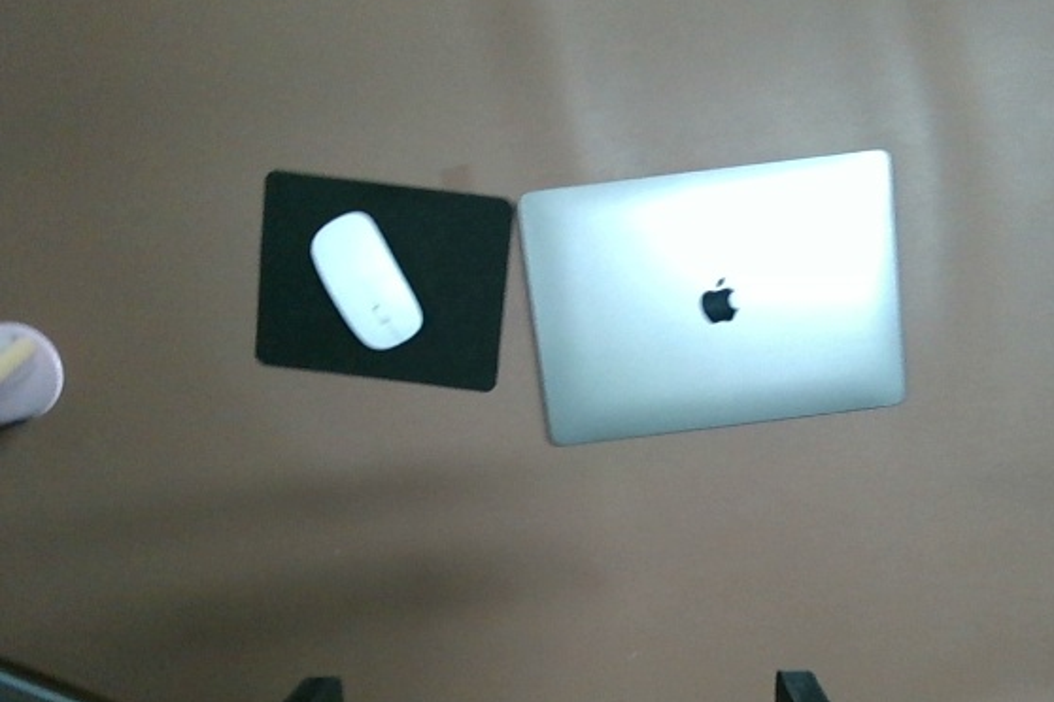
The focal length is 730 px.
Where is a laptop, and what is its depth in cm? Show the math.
Pixel: (711, 297)
Endpoints: (533, 320), (896, 276)
Size in pixels = √((896 − 533)² + (320 − 276)²) = 366 px
Actual size ≈ 30.4 cm
Distance from the camera = focal length × actual size ÷ size in pixels = 730 × 30.4 ÷ 366 = 60.6 cm
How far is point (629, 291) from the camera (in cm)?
60.6
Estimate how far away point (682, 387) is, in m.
0.62
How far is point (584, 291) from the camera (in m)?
0.61
